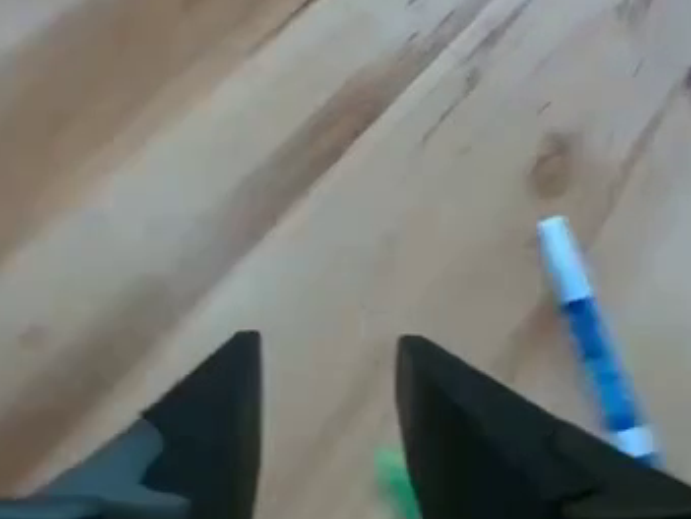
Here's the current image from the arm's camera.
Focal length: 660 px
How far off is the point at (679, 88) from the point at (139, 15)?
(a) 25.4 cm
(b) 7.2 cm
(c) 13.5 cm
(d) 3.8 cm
a
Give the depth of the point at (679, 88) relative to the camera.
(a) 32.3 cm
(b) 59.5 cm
a
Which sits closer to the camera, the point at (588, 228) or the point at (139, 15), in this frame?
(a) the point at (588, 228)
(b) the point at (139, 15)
b
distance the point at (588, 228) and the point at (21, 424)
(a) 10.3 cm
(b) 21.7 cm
b
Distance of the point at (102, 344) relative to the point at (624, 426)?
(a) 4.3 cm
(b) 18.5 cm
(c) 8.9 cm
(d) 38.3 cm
b
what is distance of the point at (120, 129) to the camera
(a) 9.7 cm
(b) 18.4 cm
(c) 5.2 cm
b
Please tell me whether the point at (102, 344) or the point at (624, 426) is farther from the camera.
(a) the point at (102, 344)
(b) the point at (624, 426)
b
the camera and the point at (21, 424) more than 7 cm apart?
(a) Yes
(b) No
a
